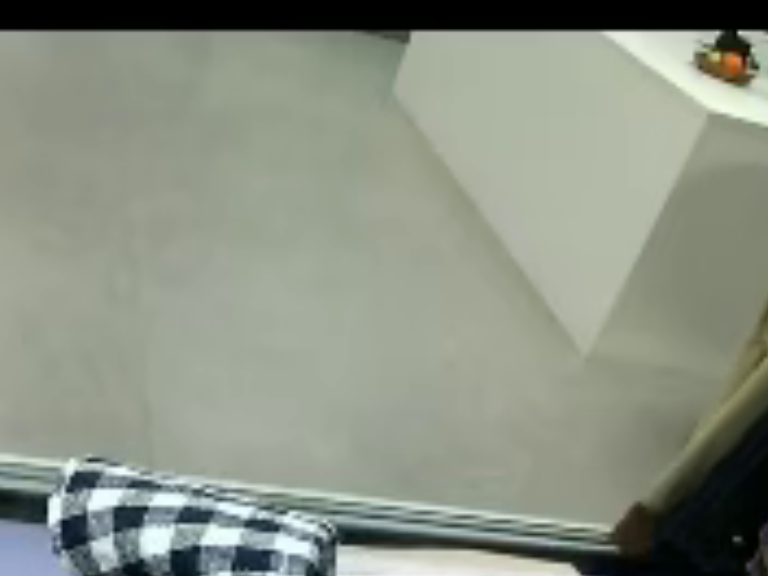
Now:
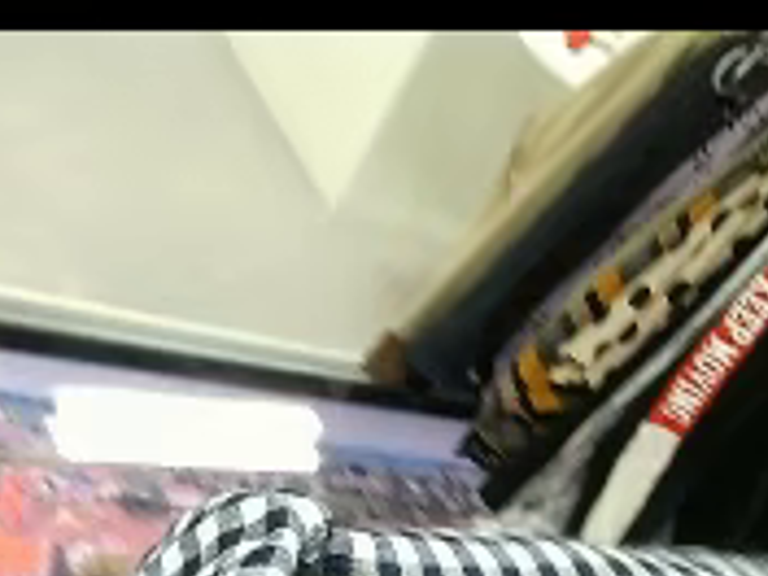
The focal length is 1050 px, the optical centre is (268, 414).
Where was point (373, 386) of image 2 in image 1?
[625, 559]
